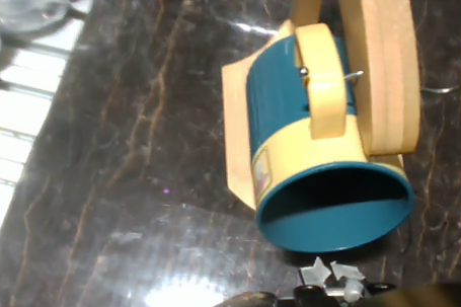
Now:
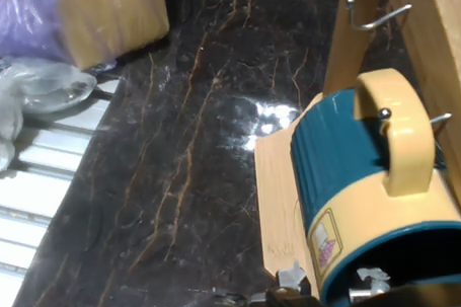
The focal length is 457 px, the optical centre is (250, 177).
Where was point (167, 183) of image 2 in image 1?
[141, 107]
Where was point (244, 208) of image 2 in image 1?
[212, 132]
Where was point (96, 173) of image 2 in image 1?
[74, 94]
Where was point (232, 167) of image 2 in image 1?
[202, 93]
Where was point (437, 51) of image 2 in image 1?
[356, 13]
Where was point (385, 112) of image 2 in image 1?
[303, 71]
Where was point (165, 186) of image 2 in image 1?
[139, 109]
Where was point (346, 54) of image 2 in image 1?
out of view
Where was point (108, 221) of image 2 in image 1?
[87, 140]
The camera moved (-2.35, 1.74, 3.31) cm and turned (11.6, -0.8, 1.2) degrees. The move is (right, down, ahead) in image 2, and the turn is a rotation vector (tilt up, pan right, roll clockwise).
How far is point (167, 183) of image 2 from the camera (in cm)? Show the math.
Match in image 1: (141, 107)
Lens distortion: small
Without the rotation = (141, 107) rotated by (-11.6, 0.8, -1.2) degrees = (148, 202)
Disparity in x = 148 - 167 = -19 px
Pixels from centre = 148 - 250 = -102 px
Depth = (focal length * move right - pixels from centre * move ahead) / disparity = (457 * (-2.35) - (-102) * 3.31) / (-19) = (-1073.95 - (-337.62)) / (-19) = -736.33 / (-19) = 38.8 cm
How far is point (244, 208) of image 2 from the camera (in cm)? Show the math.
Match in image 1: (212, 132)
Lens distortion: small
Without the rotation = (212, 132) rotated by (-11.6, 0.8, -1.2) degrees = (218, 226)
Disparity in x = 218 - 244 = -26 px
Pixels from centre = 218 - 250 = -32 px
Depth = (focal length * move right - pixels from centre * move ahead) / disparity = (457 * (-2.35) - (-32) * 3.31) / (-26) = (-1073.95 - (-105.92)) / (-26) = -968.03 / (-26) = 37.2 cm
